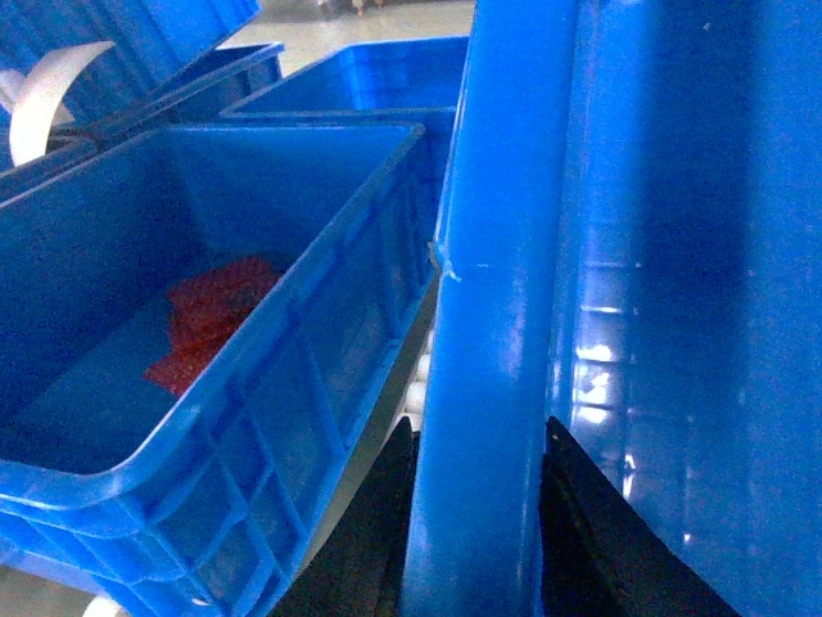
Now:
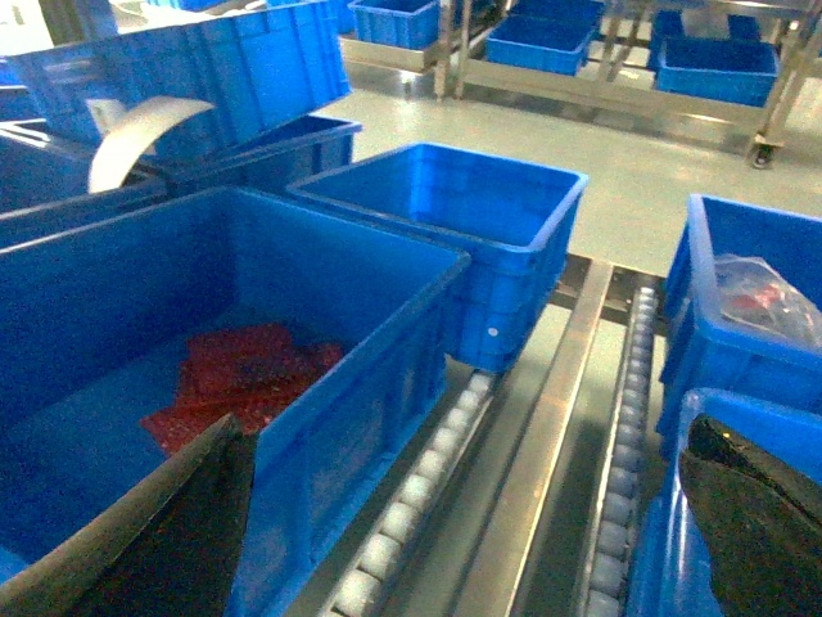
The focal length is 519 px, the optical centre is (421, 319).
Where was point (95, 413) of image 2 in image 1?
[96, 379]
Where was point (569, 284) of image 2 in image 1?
hidden
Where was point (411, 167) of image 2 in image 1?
[346, 73]
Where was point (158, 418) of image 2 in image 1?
[159, 366]
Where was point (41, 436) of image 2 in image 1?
[50, 412]
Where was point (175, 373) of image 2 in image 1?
[164, 326]
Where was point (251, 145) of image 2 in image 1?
[172, 86]
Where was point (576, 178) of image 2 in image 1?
hidden
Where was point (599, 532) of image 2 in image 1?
hidden
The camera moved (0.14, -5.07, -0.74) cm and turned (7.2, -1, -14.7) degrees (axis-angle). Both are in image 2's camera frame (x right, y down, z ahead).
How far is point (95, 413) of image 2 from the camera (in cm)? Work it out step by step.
In image 1: (96, 379)
Lens distortion: small
Corrected for the turn = (96, 379) rotated by (-7.2, 1, 14.7) degrees = (92, 360)
Parallax in y = 360 - 413 = -53 px
Pixels from centre = 360 - 319 = 41 px
Depth = (focal length * move down - pixels from centre * move ahead) / parallax = (519 * (-5.07) - 41 * (-0.74)) / (-53) = (-2631.33 - (-30.34)) / (-53) = -2600.99 / (-53) = 49.1 cm
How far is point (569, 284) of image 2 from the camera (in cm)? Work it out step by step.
In image 1: hidden, so can't triangulate
Depth by eye: about 95.6 cm
